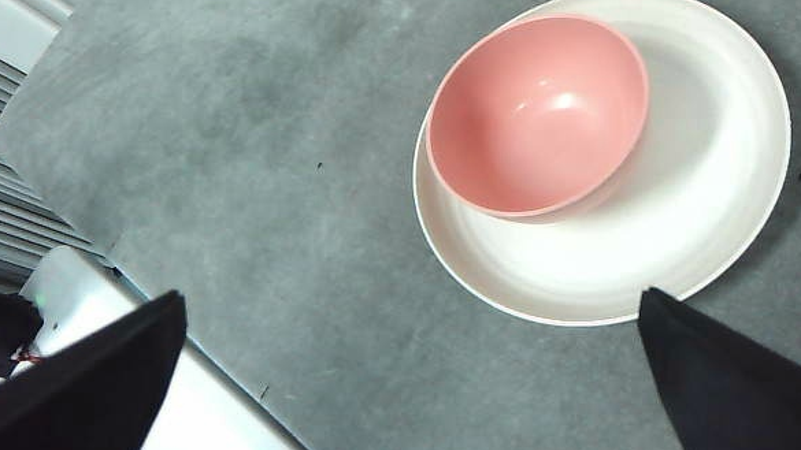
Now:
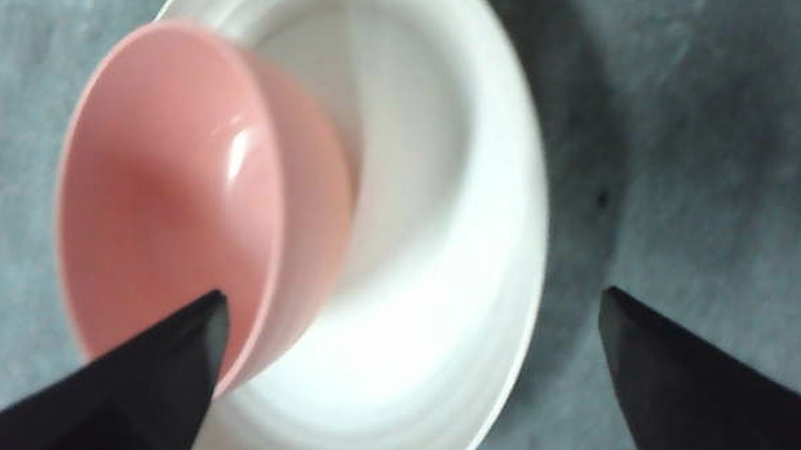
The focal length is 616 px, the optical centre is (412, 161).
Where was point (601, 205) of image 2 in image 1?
[800, 179]
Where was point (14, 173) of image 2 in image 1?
[287, 110]
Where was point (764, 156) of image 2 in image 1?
out of view
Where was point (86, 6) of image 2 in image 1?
[402, 16]
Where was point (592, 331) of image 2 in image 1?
[782, 246]
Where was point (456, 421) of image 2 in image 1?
[683, 283]
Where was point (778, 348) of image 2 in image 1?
out of view
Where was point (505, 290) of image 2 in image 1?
[731, 213]
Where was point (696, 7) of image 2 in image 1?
out of view
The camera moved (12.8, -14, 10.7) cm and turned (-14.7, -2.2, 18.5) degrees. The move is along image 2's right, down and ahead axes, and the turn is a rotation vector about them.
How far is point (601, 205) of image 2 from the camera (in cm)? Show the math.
Match in image 1: (800, 179)
Lens distortion: small
Corrected for the turn = (800, 179) rotated by (14.7, 2.2, -18.5) degrees = (814, -121)
Shift in y = -121 - 205 = -326 px
Pixels from centre = -121 - 161 = -282 px
Depth = (focal length * move down - pixels from centre * move ahead) / shift = (616 * (-14) - (-282) * 10.7) / (-326) = (-8624 - (-3017.4)) / (-326) = -5606.6 / (-326) = 17.2 cm
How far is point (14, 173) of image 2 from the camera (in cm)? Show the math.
Match in image 1: (287, 110)
Lens distortion: small
Corrected for the turn = (287, 110) rotated by (14.7, 2.2, -18.5) degrees = (270, -11)
Shift in x = 270 - 14 = 256 px
Pixels from centre = 270 - 412 = -142 px
Depth = (focal length * move right - pixels from centre * move ahead) / shift = (616 * 12.8 - (-142) * 10.7) / 256 = (7884.8 - (-1519.4)) / 256 = 9404.2 / 256 = 36.7 cm
